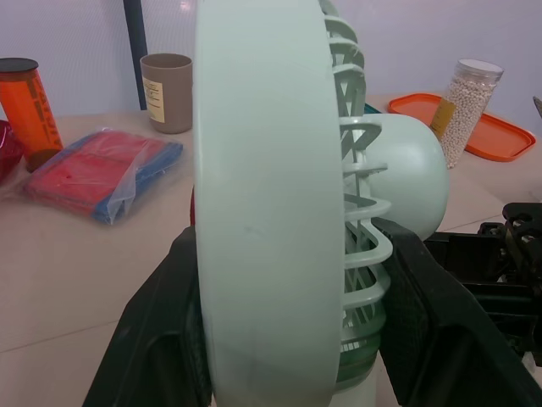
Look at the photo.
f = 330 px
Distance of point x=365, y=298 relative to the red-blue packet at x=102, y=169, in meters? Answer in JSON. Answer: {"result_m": 0.355}
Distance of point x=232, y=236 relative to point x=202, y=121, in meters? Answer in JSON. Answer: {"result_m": 0.021}
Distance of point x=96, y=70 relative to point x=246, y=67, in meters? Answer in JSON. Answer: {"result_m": 0.642}
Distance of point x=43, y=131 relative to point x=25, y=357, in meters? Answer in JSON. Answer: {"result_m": 0.254}
